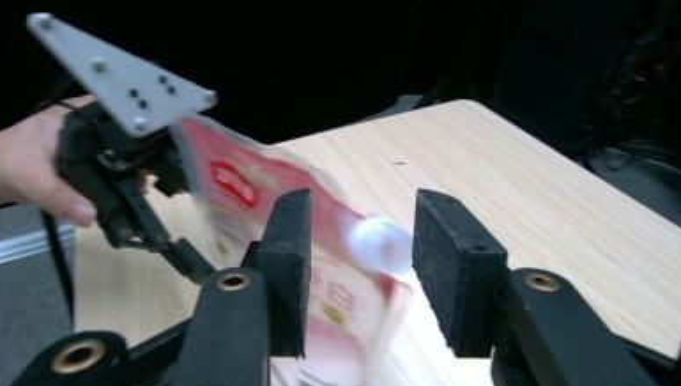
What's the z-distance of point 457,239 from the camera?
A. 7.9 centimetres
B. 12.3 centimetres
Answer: A
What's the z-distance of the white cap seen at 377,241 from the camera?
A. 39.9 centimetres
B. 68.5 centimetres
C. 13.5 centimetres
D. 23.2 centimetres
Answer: C
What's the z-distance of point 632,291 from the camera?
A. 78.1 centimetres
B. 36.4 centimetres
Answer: B
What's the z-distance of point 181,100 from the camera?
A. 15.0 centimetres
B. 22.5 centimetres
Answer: B
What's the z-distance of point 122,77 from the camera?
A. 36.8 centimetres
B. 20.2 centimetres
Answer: B
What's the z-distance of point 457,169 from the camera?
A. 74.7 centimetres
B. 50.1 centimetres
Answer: B
